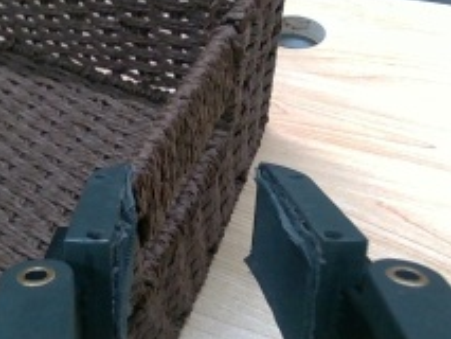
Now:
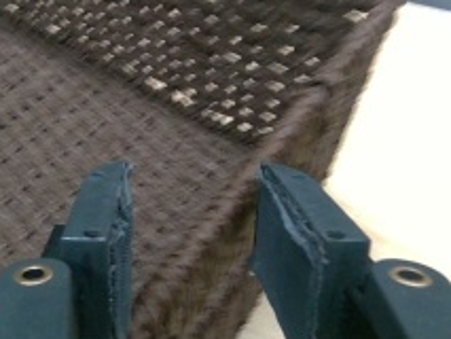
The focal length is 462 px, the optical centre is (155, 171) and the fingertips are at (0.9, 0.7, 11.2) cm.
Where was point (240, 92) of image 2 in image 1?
[176, 63]
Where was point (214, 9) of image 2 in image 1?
out of view
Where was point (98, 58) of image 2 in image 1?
[44, 58]
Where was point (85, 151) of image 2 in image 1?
[48, 140]
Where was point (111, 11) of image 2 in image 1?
[49, 12]
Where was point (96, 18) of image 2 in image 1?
[36, 21]
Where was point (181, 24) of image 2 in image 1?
[113, 12]
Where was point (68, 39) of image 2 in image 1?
[15, 45]
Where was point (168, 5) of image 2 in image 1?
out of view
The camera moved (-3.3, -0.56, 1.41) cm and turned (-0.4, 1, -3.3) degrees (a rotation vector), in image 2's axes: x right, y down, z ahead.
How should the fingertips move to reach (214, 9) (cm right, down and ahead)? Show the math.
In image 1: out of view, so can't triangulate
Estimated depth ≈ 24.3 cm
Right of the camera = (x - centre x) × depth / focal length = (214 - 155) × 24.3 / 462 = 3.1 cm
Down from the camera = (y - centre y) × depth / focal length = (9 - 171) × 24.3 / 462 = -8.5 cm
Offset = (right, down, depth) - fingertips = (3.1, -8.5, 24.3) - (0.9, 0.7, 11.2) = (2.2, -9.2, 13.1) cm
Between the fingers? no
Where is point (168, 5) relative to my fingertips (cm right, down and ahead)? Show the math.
In image 1: out of view, so can't triangulate
Estimated depth ≈ 26.0 cm
Right of the camera = (x - centre x) × depth / focal length = (168 - 155) × 26.0 / 462 = 0.7 cm
Down from the camera = (y - centre y) × depth / focal length = (5 - 171) × 26.0 / 462 = -9.3 cm
Offset = (right, down, depth) - fingertips = (0.7, -9.3, 26.0) - (0.9, 0.7, 11.2) = (-0.2, -10.0, 14.8) cm
Between the fingers? no
